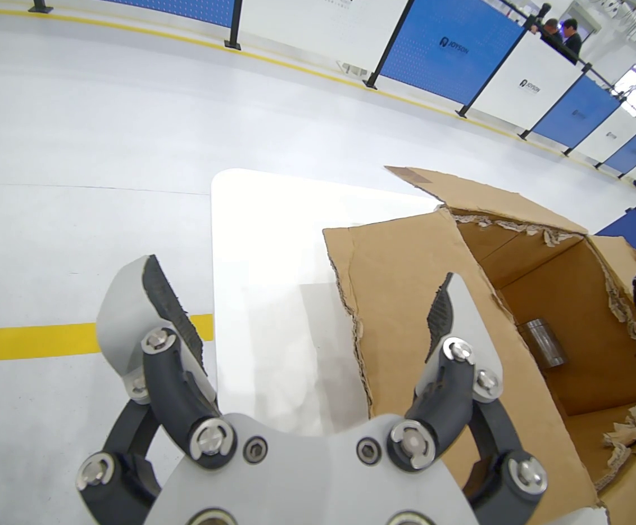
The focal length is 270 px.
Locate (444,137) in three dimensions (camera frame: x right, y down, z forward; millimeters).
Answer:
(1362, -1337, 2879)

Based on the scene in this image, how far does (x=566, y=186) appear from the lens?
12.370 feet

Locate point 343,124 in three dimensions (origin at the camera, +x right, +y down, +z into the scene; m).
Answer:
(0.201, -1.104, 2.143)

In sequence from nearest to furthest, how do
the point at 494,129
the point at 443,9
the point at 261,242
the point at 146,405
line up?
the point at 146,405 < the point at 261,242 < the point at 443,9 < the point at 494,129

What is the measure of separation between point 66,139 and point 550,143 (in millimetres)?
6386

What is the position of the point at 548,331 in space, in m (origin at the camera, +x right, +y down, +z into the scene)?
(0.348, 0.105, 0.399)

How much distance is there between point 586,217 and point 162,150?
15.581 feet

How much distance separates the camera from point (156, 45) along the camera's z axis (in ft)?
5.899

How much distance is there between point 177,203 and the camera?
1146mm

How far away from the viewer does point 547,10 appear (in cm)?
288.2

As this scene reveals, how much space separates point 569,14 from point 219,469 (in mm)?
5563

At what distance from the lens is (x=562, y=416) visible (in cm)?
37.5

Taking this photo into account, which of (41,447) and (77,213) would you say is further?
(77,213)

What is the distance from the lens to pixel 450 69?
114.59 inches

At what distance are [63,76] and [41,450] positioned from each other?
179.7 cm

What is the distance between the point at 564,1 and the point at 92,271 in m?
5.589

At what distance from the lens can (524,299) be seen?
456mm

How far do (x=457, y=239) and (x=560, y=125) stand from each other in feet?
19.712

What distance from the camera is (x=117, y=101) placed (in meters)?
1.355

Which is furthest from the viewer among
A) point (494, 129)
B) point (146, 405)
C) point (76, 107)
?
point (494, 129)

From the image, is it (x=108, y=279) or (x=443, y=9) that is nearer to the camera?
(x=108, y=279)

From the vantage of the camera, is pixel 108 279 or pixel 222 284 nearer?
pixel 222 284

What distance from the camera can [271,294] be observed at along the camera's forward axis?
315 mm
